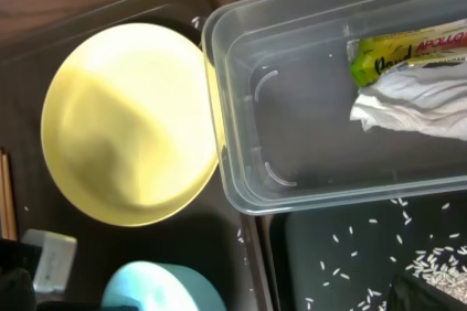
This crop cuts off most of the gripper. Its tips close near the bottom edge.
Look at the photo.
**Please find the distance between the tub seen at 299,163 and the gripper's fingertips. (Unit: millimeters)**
About 225 mm.

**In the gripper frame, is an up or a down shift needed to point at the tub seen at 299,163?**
In the tool frame, pointing straight at the tub seen at 299,163 requires the gripper to move down.

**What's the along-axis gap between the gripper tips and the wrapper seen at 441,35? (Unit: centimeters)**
Close to 21 cm.

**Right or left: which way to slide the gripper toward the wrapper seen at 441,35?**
Right!

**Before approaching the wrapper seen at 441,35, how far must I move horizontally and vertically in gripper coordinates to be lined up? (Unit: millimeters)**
Move 170 mm to the right and 54 mm up.

